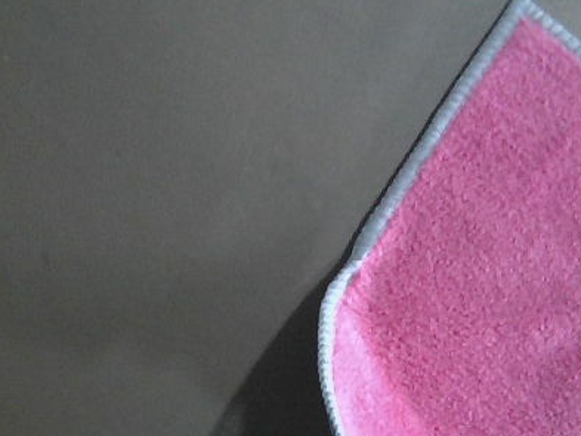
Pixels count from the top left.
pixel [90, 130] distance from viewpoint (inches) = 8.6
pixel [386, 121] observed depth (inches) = 9.3
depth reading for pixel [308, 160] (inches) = 9.1
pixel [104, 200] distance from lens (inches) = 8.6
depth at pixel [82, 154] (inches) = 8.6
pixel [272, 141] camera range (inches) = 9.0
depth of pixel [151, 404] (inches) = 8.6
